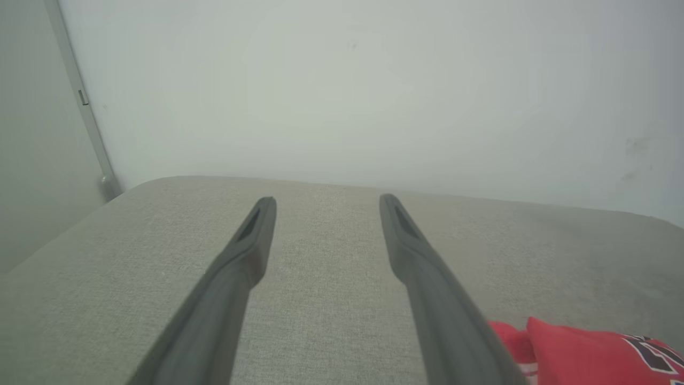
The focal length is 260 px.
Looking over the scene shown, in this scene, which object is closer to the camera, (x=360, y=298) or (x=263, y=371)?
(x=263, y=371)

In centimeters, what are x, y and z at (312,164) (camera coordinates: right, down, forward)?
(-7.3, -4.7, 67.8)

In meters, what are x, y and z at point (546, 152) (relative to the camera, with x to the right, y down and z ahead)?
(0.513, -0.076, 0.638)

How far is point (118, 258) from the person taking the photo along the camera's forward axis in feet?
0.98

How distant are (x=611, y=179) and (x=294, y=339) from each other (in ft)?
2.90

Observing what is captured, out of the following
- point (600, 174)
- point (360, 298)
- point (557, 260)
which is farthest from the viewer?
point (600, 174)

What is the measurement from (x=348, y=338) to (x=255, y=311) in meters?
0.09

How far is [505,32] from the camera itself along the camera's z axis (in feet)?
1.74

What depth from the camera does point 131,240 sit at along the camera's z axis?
32.9 centimetres

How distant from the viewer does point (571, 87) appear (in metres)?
0.57

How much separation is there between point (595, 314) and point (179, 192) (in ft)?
1.96

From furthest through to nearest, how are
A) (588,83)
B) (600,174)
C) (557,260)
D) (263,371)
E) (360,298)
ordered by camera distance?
(600,174), (588,83), (557,260), (360,298), (263,371)

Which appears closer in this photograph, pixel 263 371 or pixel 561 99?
pixel 263 371

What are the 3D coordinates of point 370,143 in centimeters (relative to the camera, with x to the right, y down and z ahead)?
(7.4, -9.8, 64.6)

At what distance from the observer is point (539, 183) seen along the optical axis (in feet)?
2.21

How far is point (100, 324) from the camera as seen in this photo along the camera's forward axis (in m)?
0.23

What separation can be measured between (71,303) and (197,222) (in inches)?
6.05

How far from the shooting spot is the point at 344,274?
0.968 ft

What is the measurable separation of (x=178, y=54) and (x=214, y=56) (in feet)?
0.27

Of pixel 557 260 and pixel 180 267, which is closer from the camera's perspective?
pixel 180 267

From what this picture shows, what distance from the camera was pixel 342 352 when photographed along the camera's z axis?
221mm

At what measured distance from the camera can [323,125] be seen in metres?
0.63

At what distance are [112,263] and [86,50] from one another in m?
0.60
